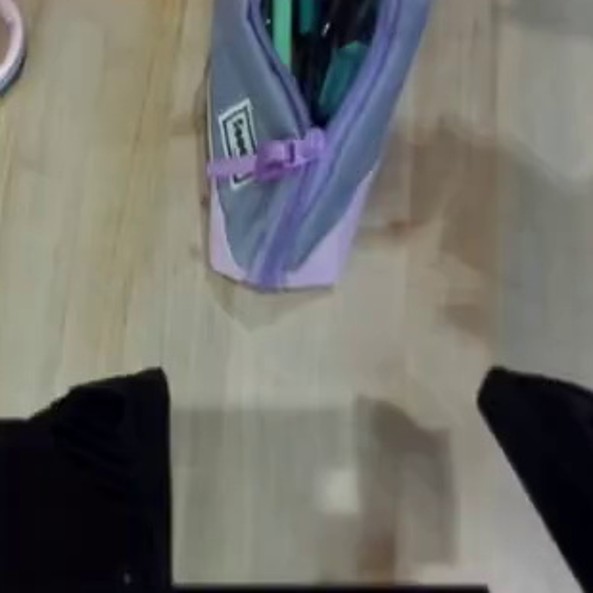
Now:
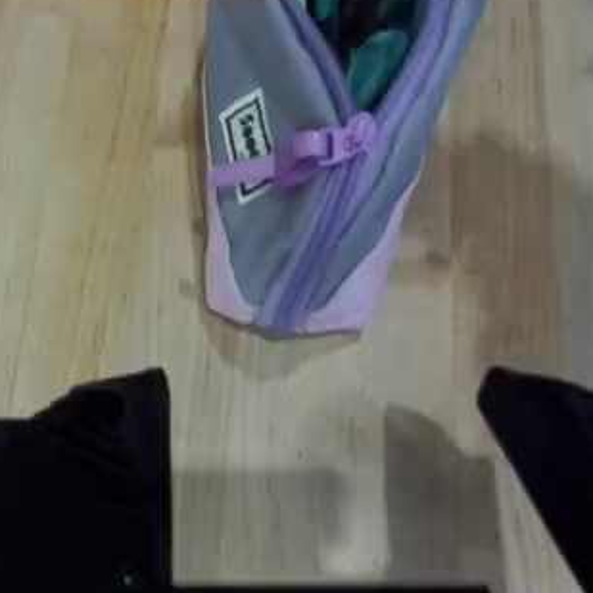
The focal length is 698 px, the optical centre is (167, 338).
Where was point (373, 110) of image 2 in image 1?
[324, 125]
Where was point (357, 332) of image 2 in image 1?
[330, 287]
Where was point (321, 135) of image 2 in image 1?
[285, 145]
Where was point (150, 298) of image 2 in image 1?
[167, 260]
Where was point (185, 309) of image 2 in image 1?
[194, 269]
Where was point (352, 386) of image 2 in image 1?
[323, 330]
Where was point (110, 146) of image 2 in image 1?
[136, 136]
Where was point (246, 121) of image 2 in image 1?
[237, 124]
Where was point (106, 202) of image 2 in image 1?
[133, 182]
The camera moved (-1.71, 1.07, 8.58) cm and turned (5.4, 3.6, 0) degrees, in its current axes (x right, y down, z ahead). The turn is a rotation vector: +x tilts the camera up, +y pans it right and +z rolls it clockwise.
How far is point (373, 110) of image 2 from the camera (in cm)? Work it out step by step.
In image 1: (324, 125)
Lens distortion: small
With the camera's turn undone = (324, 125) rotated by (-5.4, -3.6, 0) degrees = (275, 197)
Disparity in x = 275 - 373 = -98 px
Pixels from centre = 275 - 167 = 108 px
Depth = (focal length * move right - pixels from centre * move ahead) / disparity = (698 * (-1.71) - 108 * 8.58) / (-98) = (-1193.58 - 926.64) / (-98) = -2120.22 / (-98) = 21.6 cm
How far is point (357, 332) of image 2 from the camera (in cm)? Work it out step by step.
In image 1: (330, 287)
Lens distortion: small
With the camera's turn undone = (330, 287) rotated by (-5.4, -3.6, 0) degrees = (284, 353)
Disparity in x = 284 - 357 = -73 px
Pixels from centre = 284 - 167 = 117 px
Depth = (focal length * move right - pixels from centre * move ahead) / disparity = (698 * (-1.71) - 117 * 8.58) / (-73) = (-1193.58 - 1003.86) / (-73) = -2197.44 / (-73) = 30.1 cm
